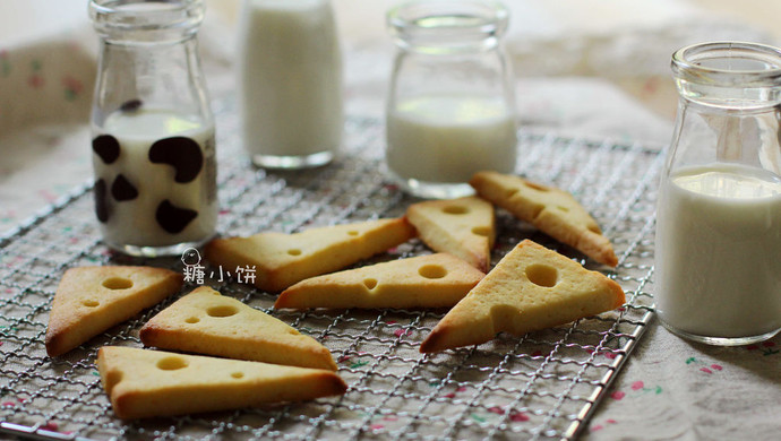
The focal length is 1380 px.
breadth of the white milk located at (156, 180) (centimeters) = 5.2
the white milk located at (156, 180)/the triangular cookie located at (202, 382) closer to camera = triangular cookie
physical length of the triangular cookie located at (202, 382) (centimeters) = 8.8
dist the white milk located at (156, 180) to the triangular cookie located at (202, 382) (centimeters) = 13.9
